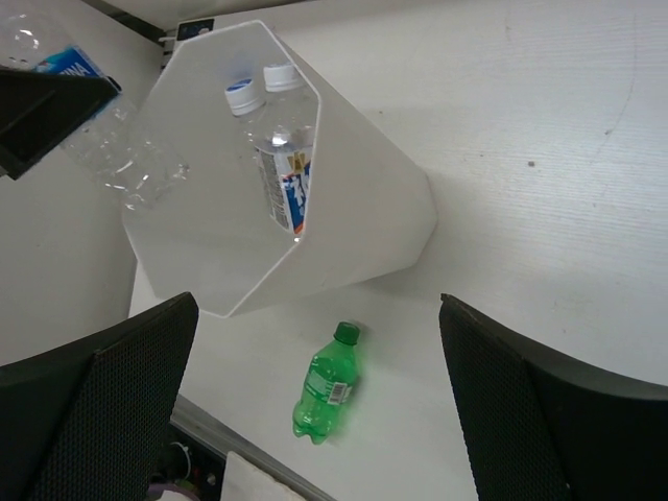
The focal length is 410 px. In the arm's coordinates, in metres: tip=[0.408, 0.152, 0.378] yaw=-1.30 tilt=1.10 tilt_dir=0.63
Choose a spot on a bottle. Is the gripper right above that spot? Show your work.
Bottle: pixel (332, 375)
Where the gripper would land: (514, 299)
Offset right in the picture ≈ -0.205 m
Offset up in the picture ≈ -0.096 m
Picture right, in the arm's axes = (cos(yaw), sin(yaw)) = (cos(-1.30), sin(-1.30)) = (0.267, -0.964)
Picture up, in the arm's axes = (-sin(yaw), cos(yaw)) = (0.964, 0.267)
Move = offset right × picture right + offset up × picture up = -0.205 × (0.267, -0.964) + (-0.096) × (0.964, 0.267) = (-0.147, 0.172) m
New position = tip + move = (0.408, 0.152) + (-0.147, 0.172) = (0.261, 0.324) m
Distance to move = √((-0.147)² + 0.172²) = 0.226 m
Lined up (within 0.02 m)? 0.226 ≥ 0.02, so no
